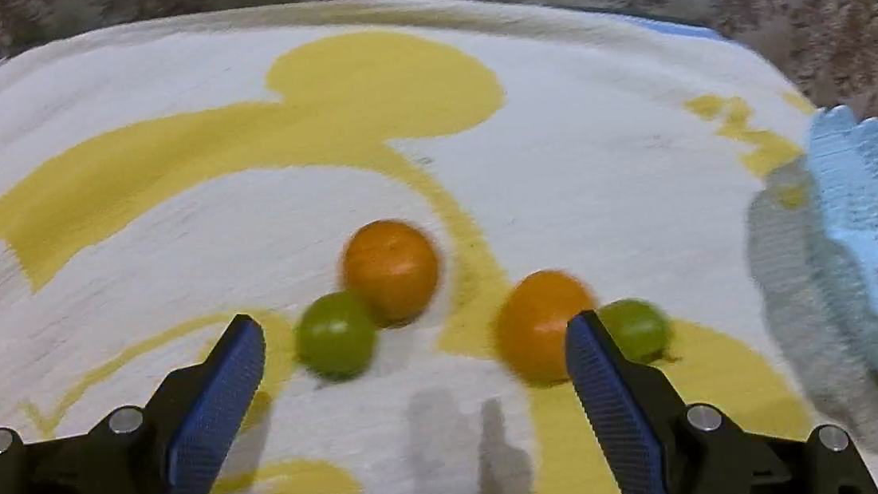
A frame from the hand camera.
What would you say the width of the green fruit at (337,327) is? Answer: 0.028 metres
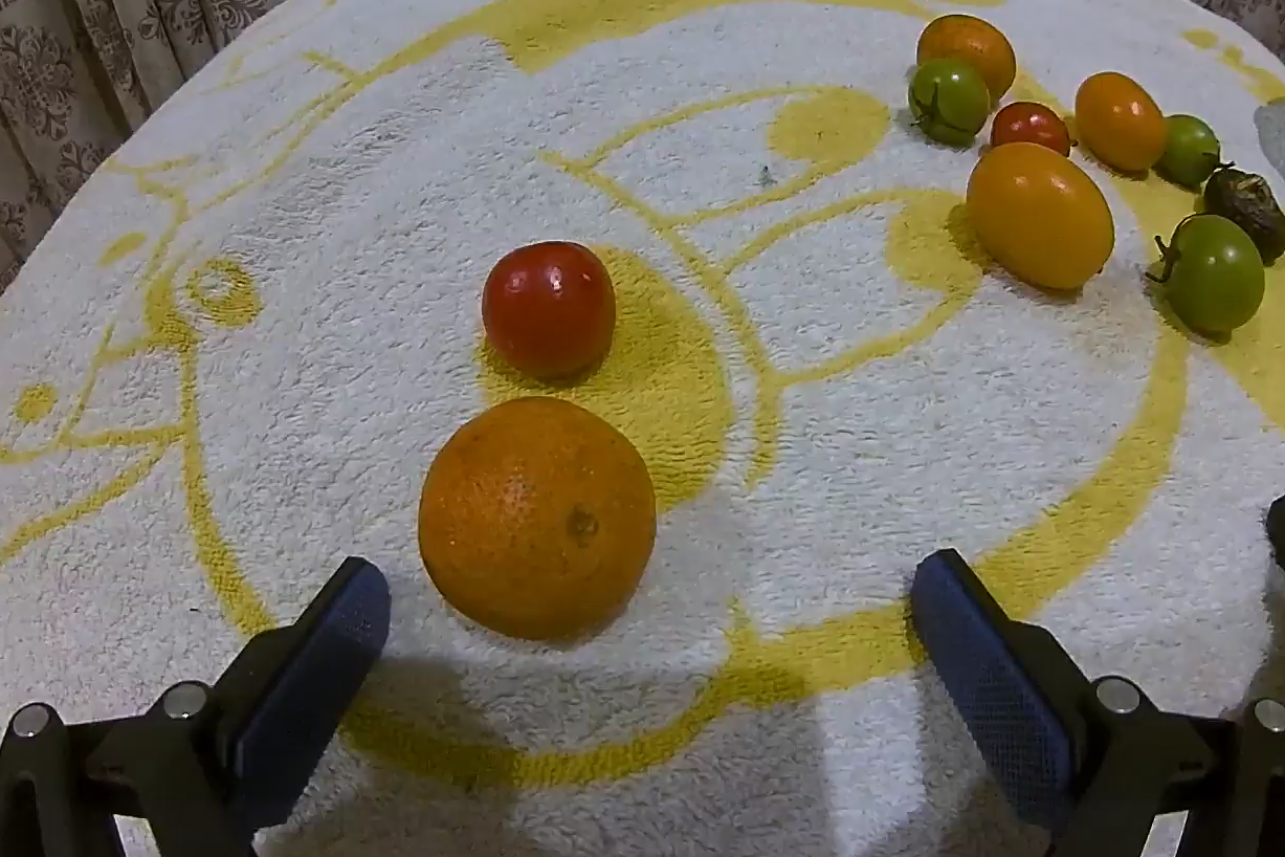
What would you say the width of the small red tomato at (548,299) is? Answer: 0.028 metres
